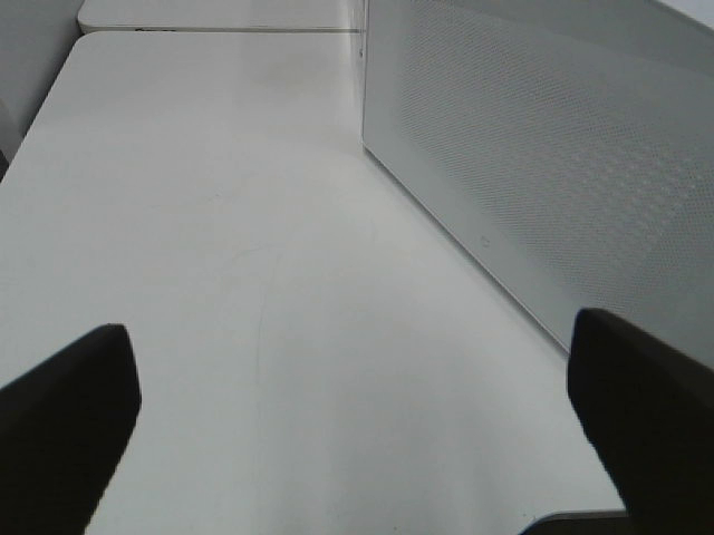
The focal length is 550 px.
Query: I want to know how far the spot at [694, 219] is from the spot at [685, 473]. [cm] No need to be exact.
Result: 22 centimetres
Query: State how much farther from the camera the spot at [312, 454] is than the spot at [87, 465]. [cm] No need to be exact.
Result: 25 centimetres
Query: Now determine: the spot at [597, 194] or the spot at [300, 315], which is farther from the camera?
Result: The spot at [300, 315]
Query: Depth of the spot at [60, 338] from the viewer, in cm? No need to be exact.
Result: 40 centimetres
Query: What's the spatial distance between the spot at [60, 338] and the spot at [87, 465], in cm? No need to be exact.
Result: 34 centimetres
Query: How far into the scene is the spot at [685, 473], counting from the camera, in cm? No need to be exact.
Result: 9 centimetres
